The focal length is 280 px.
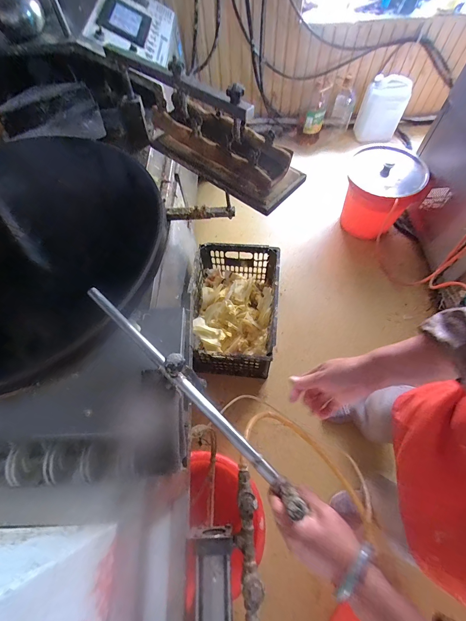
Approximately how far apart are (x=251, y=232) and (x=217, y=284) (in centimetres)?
49.0

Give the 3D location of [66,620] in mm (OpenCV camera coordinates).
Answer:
(-130, 242, 220)

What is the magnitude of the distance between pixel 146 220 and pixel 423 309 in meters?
1.252

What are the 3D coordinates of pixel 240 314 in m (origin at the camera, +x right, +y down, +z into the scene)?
(0.031, 0.019, 1.123)

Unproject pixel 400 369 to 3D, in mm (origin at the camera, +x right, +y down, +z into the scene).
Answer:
(231, 81, 388)

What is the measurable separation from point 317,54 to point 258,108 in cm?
43.7

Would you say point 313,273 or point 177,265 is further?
point 313,273

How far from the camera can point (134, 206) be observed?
3.257ft

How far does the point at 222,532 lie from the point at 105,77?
132.1 cm

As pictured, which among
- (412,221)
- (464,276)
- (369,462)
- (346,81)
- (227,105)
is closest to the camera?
(227,105)

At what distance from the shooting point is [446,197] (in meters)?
1.404

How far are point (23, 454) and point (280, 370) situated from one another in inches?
35.40

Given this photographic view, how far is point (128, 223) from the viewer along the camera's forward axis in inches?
40.80

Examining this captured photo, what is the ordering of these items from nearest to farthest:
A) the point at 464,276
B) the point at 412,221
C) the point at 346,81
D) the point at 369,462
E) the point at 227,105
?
the point at 227,105, the point at 369,462, the point at 464,276, the point at 412,221, the point at 346,81

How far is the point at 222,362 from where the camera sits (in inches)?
42.08

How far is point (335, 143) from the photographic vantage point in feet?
7.003

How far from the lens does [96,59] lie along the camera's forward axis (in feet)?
3.019

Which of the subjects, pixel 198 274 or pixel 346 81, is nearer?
pixel 198 274

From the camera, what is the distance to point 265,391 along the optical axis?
3.741 ft

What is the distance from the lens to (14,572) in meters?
0.188

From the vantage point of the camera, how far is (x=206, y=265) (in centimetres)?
122.3

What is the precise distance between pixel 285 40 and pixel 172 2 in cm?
64.6

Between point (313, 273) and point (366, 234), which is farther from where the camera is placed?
point (366, 234)
